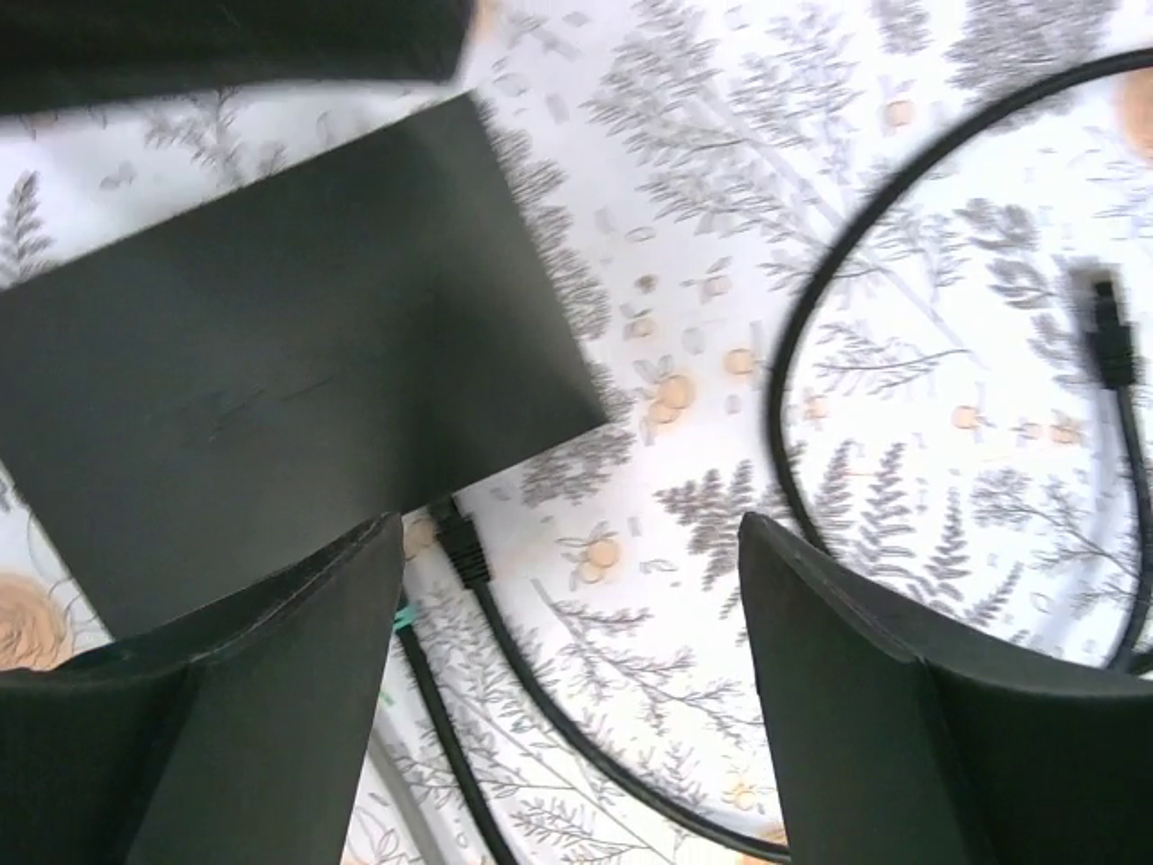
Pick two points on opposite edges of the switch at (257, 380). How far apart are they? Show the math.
Physical span ≈ 15.7 cm
Edges: (16, 487), (539, 257)
Span in pixels = √((539 − 16)² + (487 − 257)²) = 571 px
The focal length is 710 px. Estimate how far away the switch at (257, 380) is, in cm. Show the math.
Distance = focal length × physical span / span in pixels = 710 × 15.7 / 571 = 19.5 cm
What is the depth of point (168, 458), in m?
0.195
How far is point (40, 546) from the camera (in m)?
0.218
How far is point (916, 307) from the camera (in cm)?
24.4
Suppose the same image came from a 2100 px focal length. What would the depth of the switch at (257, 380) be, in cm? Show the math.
Distance = focal length × physical span / span in pixels = 2100 × 15.7 / 571 = 57.7 cm
